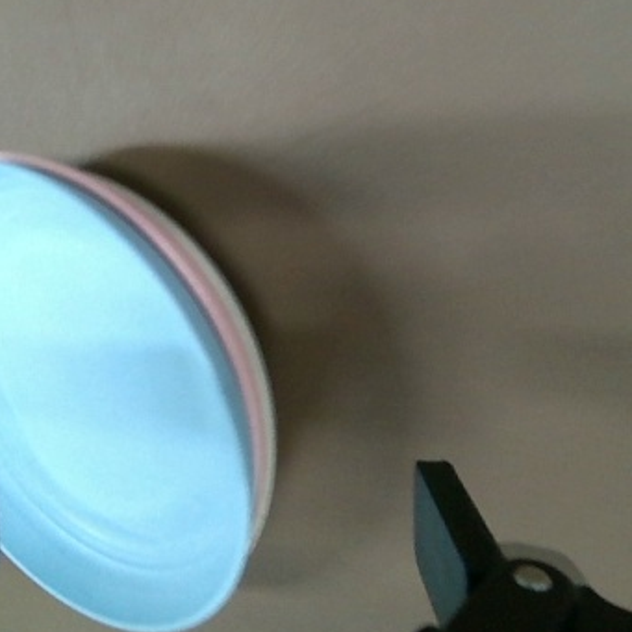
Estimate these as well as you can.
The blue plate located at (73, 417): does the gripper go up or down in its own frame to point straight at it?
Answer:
down
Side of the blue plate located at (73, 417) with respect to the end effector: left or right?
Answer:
left
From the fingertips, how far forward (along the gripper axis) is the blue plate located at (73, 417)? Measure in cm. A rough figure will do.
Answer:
13
